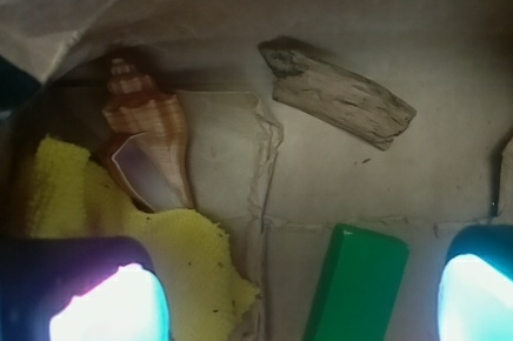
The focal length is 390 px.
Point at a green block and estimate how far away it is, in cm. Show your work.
Pixel: (365, 261)
Edges: (314, 296), (390, 318)
Size in pixels = √((390 − 314)² + (318 − 296)²) = 79 px
Physical size ≈ 3.1 cm
Depth = focal length × physical size ÷ size in pixels = 390 × 3.1 ÷ 79 = 15.3 cm
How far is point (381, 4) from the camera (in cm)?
14.8
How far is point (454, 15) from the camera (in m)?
0.153
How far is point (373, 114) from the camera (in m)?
0.152
